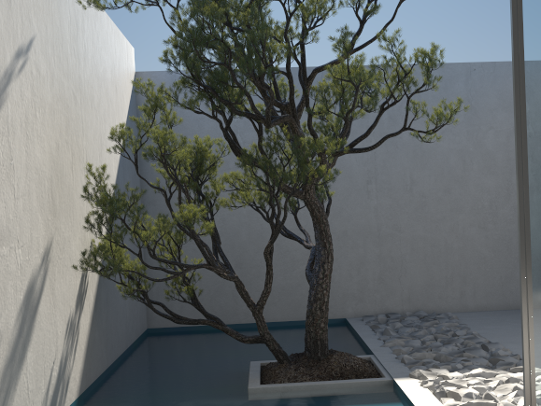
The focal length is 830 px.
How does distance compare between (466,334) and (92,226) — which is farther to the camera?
(466,334)

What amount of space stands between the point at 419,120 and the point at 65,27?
14.4ft

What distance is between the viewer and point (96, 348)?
20.6 feet

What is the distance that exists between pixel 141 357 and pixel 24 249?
306 cm

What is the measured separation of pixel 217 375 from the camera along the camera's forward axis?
6357 millimetres

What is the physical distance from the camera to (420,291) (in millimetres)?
8991

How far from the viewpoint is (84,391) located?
5.81m

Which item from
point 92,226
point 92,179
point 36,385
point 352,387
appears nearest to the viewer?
point 36,385

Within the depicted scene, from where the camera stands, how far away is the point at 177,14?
5292 millimetres

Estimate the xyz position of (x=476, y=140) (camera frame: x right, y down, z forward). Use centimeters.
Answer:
(228, -69, 902)

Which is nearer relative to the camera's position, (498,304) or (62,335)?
(62,335)

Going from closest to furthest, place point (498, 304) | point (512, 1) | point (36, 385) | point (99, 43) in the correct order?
1. point (512, 1)
2. point (36, 385)
3. point (99, 43)
4. point (498, 304)

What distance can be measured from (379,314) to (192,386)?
11.4 ft

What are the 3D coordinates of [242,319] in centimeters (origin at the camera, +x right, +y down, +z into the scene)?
(-30, 127, 897)

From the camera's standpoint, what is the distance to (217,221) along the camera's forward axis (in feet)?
29.5

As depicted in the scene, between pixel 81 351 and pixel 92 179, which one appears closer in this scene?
pixel 81 351

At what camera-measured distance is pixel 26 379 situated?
14.7 feet

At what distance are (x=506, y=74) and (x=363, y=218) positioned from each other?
2.26 metres

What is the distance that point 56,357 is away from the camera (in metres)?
5.11

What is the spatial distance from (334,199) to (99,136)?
9.96ft

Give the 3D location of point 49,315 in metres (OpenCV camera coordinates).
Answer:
(-1.31, 0.67, 4.99)

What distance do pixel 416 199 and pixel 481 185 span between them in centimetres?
75

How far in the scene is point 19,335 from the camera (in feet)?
14.4
